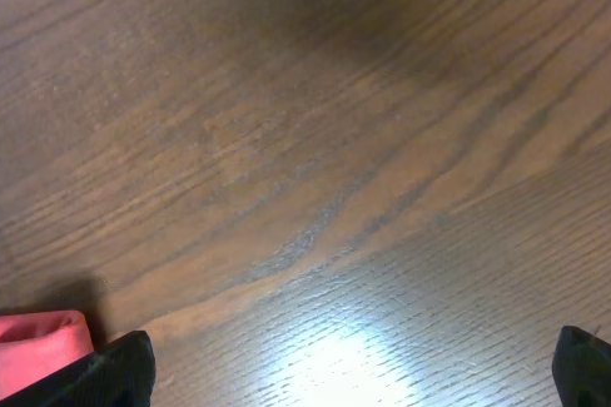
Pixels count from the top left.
**Question:** I need the distance from the fingertips to the fabric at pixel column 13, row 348. Reply in plain English.
**Answer:** Distance is 0.221 m.

